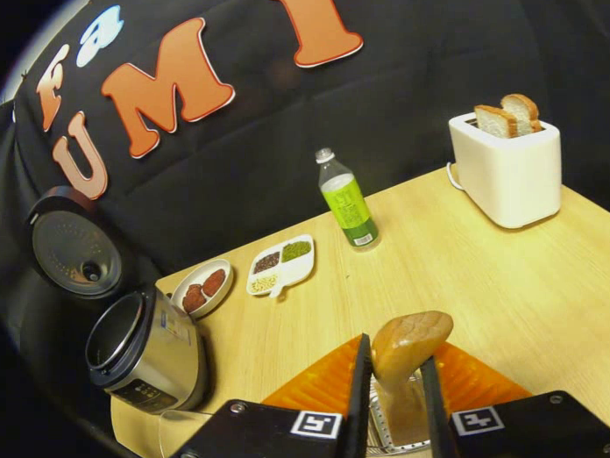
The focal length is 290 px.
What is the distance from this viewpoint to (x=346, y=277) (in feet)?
1.506

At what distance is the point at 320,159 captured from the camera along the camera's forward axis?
1.425ft

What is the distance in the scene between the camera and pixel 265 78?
0.570 meters

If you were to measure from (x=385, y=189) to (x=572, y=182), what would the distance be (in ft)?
1.902

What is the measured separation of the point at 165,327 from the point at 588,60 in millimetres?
1041

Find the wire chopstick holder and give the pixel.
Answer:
(386, 432)

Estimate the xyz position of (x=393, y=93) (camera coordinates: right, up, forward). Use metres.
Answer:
(0.191, 0.364, 0.565)

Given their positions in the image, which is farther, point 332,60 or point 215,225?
point 215,225

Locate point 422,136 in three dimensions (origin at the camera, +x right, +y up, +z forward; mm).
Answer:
(285, 266, 621)

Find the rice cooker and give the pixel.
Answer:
[145, 354]

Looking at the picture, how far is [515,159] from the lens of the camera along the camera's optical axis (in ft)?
0.854

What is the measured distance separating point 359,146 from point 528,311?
56.1 cm

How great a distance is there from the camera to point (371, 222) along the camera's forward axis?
1.584ft

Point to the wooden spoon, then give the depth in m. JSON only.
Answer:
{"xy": [406, 344], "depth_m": 0.106}

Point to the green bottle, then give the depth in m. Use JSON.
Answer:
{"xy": [347, 200], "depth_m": 0.445}

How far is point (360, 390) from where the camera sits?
9.5 centimetres

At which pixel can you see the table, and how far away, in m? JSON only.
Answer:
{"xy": [569, 304], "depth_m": 0.190}

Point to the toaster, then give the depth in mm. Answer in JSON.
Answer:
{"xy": [507, 168], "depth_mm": 275}

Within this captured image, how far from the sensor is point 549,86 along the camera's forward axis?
1.436 ft

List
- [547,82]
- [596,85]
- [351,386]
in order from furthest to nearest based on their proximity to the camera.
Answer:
1. [547,82]
2. [596,85]
3. [351,386]

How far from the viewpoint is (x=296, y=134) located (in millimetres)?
648

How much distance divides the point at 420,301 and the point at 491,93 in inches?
24.83

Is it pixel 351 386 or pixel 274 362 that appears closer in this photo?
pixel 351 386
